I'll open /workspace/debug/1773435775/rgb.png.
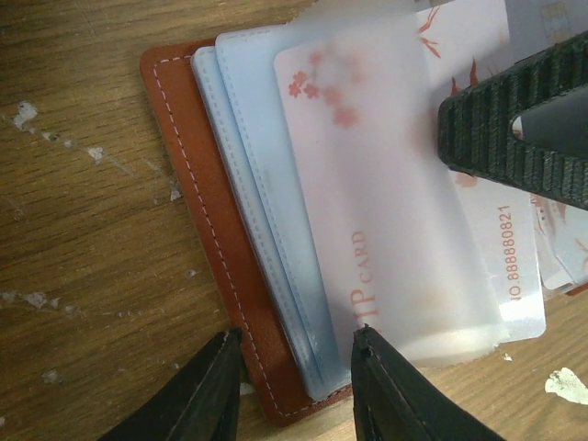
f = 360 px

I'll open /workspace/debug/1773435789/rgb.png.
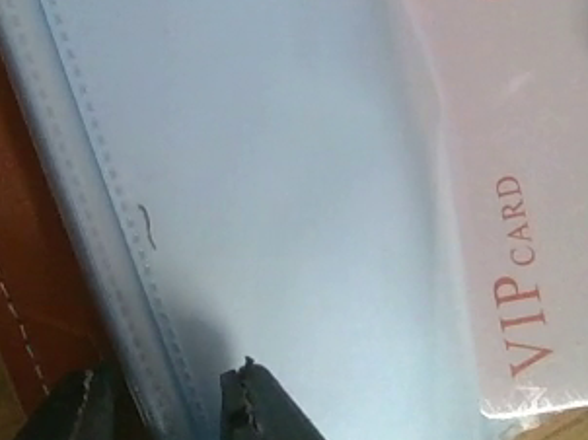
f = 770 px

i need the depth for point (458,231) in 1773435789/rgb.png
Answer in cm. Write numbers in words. twelve centimetres
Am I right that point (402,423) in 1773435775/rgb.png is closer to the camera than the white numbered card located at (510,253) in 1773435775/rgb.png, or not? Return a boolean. true
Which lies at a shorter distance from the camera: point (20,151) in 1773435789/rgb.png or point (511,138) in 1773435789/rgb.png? point (20,151) in 1773435789/rgb.png
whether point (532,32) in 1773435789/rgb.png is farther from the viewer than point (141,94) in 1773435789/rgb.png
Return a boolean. true
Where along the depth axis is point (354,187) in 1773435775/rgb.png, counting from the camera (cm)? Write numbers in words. nine centimetres
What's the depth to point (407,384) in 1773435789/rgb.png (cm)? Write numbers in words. eleven centimetres
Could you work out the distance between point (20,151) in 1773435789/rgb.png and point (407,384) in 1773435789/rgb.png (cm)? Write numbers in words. six centimetres
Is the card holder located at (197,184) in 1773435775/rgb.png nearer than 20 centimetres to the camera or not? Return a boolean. true
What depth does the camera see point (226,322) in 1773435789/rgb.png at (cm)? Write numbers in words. ten centimetres
